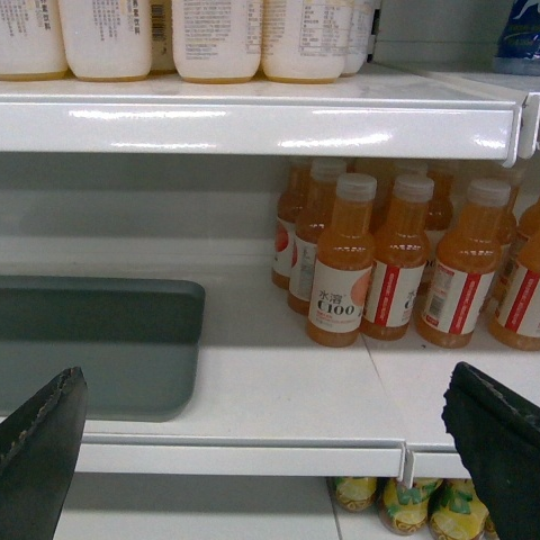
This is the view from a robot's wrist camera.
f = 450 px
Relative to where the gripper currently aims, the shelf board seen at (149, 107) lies 5 cm left and 3 cm up.
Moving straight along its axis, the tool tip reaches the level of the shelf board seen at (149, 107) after 19 cm.
